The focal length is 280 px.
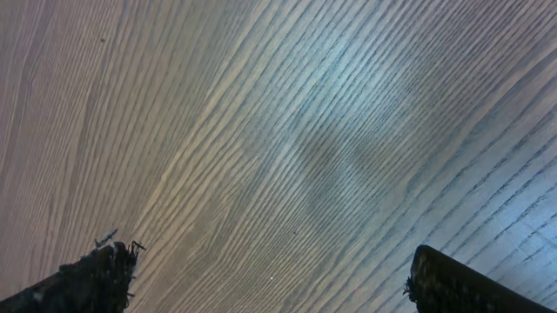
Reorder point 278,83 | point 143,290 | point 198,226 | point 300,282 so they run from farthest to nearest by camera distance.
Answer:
point 143,290, point 198,226, point 300,282, point 278,83

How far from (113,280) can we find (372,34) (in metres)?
0.19

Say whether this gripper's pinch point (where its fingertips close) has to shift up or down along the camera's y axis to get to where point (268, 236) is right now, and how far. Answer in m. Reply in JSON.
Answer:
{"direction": "down", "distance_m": 0.036}

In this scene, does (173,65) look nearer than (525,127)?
No

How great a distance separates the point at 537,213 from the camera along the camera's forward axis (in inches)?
6.80

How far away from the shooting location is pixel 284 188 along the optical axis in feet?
0.76

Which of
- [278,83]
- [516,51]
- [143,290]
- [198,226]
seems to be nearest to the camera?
[516,51]

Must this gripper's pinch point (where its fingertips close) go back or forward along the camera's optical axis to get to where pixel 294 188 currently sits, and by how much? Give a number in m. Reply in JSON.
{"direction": "forward", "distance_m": 0.134}

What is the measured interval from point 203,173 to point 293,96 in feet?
0.36

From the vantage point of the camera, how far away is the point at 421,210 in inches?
7.76

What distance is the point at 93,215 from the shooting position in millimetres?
329

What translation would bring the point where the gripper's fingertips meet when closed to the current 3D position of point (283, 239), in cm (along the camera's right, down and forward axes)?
(0.6, 3.7, 14.7)

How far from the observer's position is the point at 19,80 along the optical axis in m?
0.33

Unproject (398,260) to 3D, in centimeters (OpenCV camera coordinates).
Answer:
(9.1, 7.8, 20.9)

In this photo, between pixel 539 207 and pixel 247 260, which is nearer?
pixel 539 207

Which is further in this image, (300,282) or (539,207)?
(300,282)

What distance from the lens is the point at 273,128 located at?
0.23m

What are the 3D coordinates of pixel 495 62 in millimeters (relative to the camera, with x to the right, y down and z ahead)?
(131, -56, 166)

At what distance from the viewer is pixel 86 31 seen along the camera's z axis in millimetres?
280

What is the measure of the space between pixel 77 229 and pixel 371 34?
15.22 inches

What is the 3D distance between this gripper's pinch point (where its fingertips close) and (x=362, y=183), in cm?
13.1

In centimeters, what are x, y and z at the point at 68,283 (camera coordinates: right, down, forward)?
(-4.8, 3.0, 6.5)

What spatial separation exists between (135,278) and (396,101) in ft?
1.08

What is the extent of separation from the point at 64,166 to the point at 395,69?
1.205 feet

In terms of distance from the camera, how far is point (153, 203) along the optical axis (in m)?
0.29

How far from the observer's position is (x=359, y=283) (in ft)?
0.73
